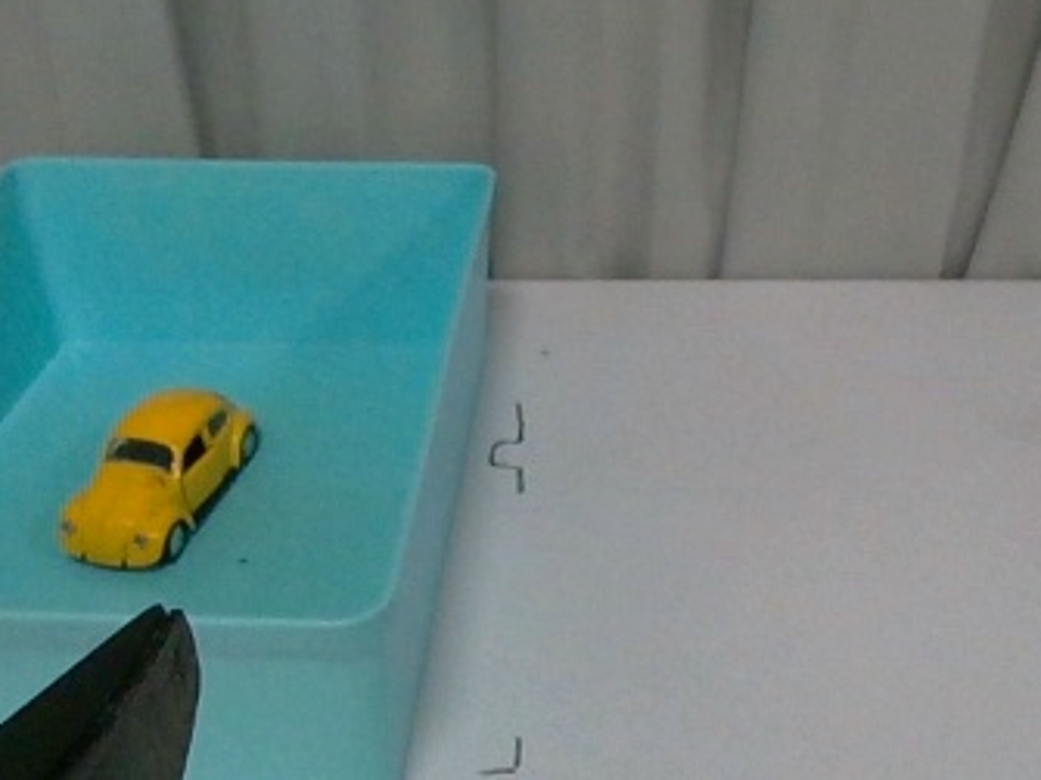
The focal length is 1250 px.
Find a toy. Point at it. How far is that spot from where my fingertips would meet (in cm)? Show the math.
Where the fingertips would meet: at (673, 618), depth: about 10.2 cm
Toy: at (181, 445), depth: about 48.5 cm
Ahead = object depth - fingertip depth = 48.5 - 10.2 = 38.3 cm
Right of the fingertips: about -15.9 cm
Down from the fingertips: about 1.4 cm
Distance = sqrt(ahead^2 + right^2 + down^2) = sqrt(38.3^2 + (-15.9)^2 + 1.4^2) = 41.5 cm
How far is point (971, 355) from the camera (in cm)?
65.3
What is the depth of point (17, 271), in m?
0.580
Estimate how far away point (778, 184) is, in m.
0.630
